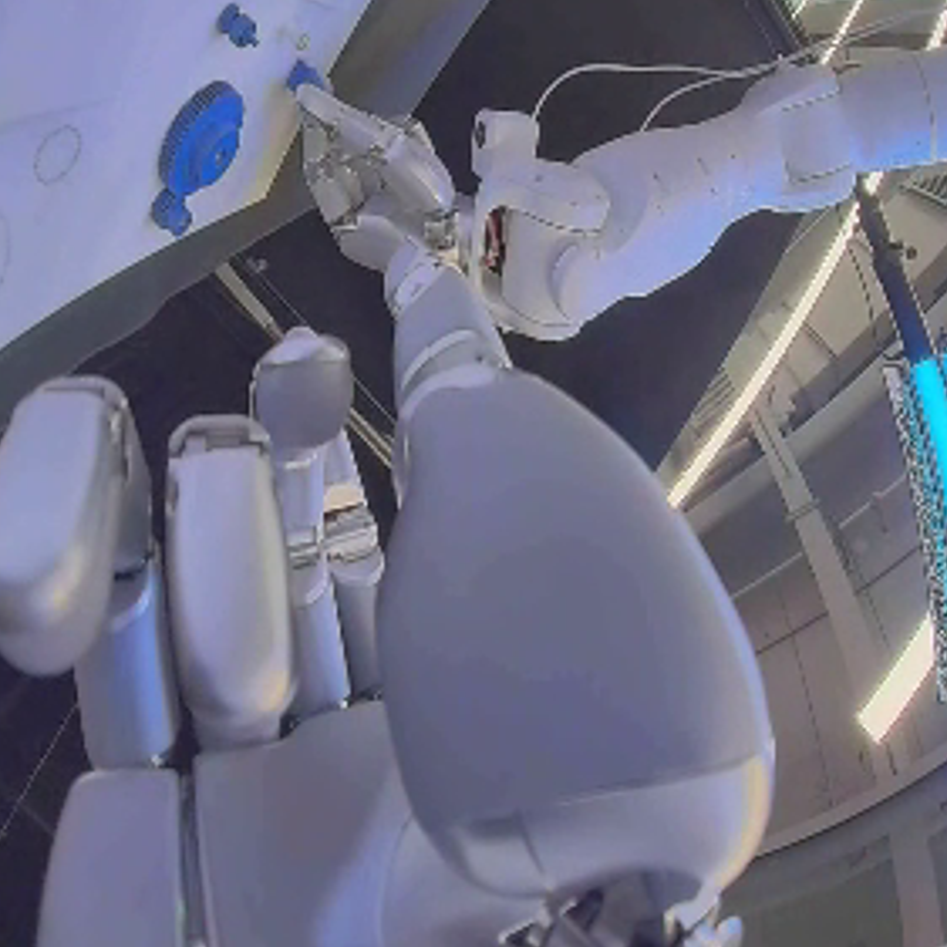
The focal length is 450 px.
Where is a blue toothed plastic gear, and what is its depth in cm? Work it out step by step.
Pixel: (200, 143)
Endpoints: (152, 216), (234, 92)
Size in the image = √((234 − 152)² + (216 − 92)²) = 149 px
Actual size ≈ 7.6 cm
Distance = focal length × actual size / size in the image = 450 × 7.6 / 149 = 23.0 cm
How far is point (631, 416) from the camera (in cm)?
126.7
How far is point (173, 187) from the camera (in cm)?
22.4
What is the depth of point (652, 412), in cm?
127.3
